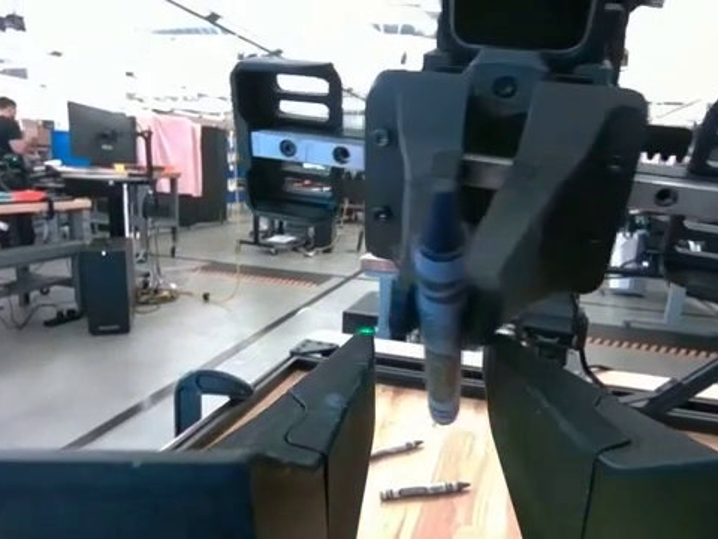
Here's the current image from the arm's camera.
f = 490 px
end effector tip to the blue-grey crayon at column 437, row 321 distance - 23 mm
